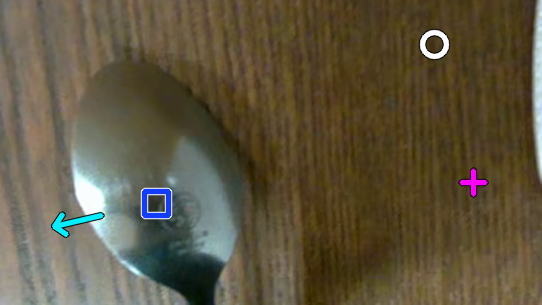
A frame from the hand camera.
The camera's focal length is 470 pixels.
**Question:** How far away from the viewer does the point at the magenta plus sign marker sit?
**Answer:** 9.9 cm.

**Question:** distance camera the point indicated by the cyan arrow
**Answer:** 9.8 cm.

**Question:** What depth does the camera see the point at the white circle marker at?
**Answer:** 9.3 cm.

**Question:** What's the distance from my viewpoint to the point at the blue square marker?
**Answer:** 9.3 cm.

